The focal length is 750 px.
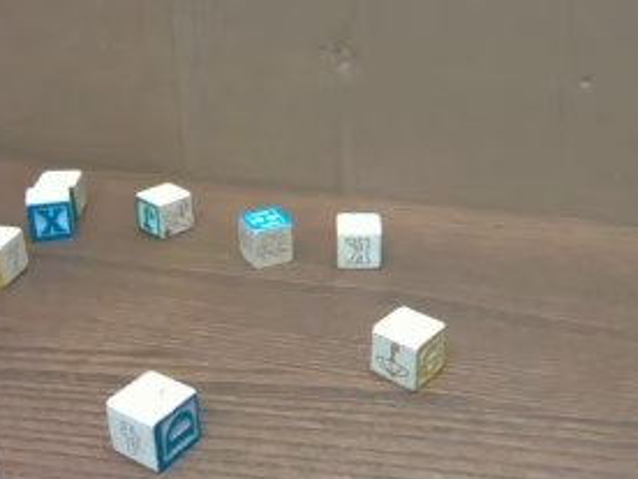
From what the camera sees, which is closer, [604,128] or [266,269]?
[266,269]

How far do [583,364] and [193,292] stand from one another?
252 mm

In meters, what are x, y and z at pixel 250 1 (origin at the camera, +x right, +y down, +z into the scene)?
(-0.053, -0.192, 0.608)

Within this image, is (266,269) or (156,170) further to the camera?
(156,170)

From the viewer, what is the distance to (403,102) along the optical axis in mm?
606

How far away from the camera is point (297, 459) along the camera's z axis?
0.362 m

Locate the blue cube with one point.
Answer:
[52,218]

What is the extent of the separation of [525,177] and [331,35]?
0.638 feet

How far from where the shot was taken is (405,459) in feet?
1.179

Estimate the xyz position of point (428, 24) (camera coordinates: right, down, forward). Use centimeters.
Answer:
(8.6, -16.7, 57.4)

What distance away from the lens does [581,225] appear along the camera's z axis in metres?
0.590

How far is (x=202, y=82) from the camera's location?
65.2cm

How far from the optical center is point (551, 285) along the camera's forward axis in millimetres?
505

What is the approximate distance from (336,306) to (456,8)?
0.821 feet

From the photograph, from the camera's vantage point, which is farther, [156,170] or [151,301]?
[156,170]

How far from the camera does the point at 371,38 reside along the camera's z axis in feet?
1.940

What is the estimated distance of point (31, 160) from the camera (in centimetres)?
73.5

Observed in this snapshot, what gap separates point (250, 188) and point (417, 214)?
0.151m

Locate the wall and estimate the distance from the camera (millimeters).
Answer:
(581,3), 534 millimeters
